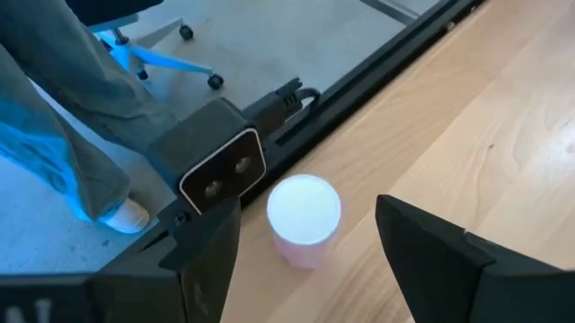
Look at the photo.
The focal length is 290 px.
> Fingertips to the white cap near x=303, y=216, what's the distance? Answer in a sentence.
Measured from the fingertips, the white cap near x=303, y=216 is 0.8 centimeters away.
